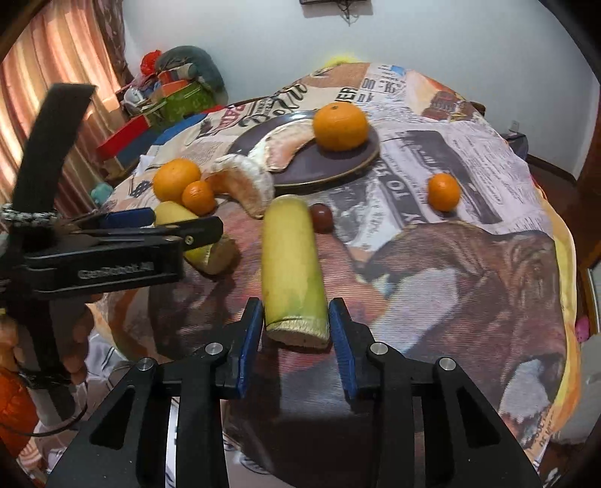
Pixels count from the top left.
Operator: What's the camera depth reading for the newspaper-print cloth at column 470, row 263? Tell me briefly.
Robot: Around 14.1 centimeters.
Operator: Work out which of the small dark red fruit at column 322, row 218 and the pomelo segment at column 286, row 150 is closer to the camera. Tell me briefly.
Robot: The closer one is the small dark red fruit.
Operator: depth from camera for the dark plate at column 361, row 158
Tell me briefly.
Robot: I'd say 23.1 centimeters.
